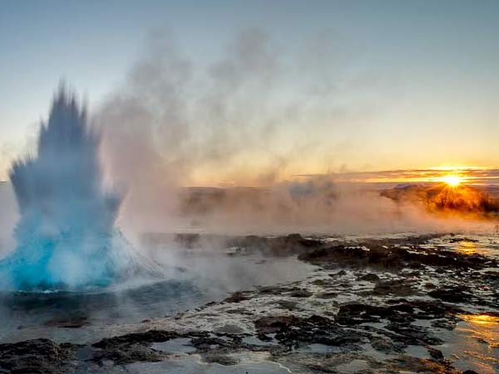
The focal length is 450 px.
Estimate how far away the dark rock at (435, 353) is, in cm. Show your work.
Endpoints: (427, 351), (444, 357)
Actual size ≈ 22.6 cm
Apparent size = √((444 - 427)² + (357 - 351)²) = 18 px
Depth = focal length × actual size / apparent size = 450 × 22.6 / 18 = 565.0 cm
